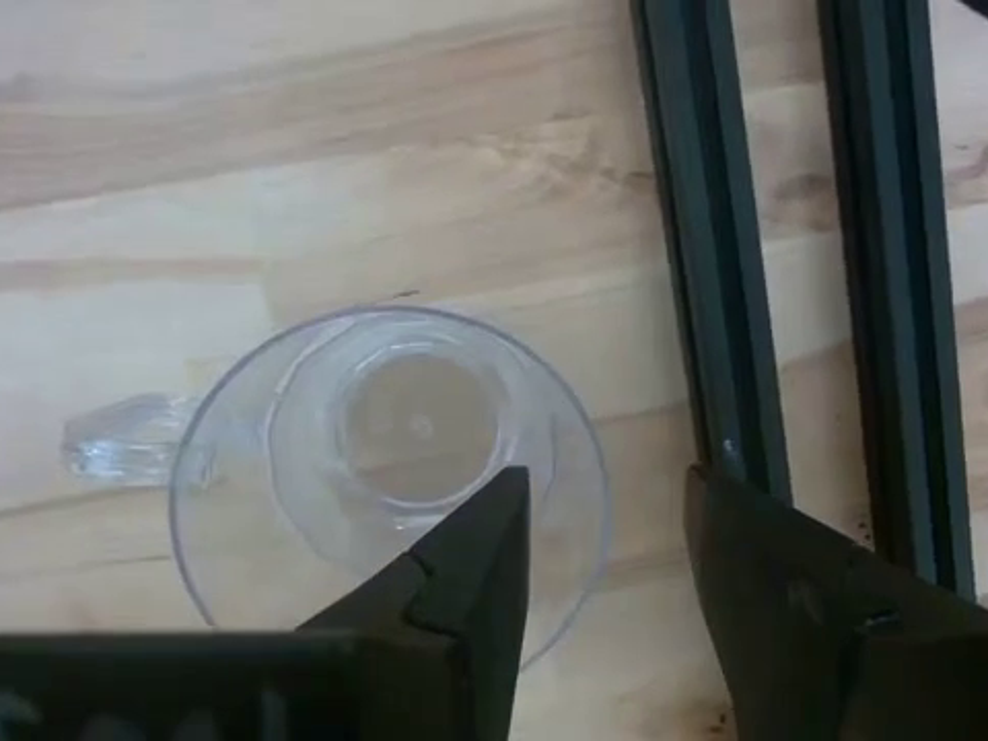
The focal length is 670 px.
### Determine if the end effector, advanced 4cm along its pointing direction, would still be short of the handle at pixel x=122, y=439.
yes

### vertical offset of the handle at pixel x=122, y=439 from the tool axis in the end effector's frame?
2.6cm down

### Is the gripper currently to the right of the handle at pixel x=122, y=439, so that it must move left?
yes

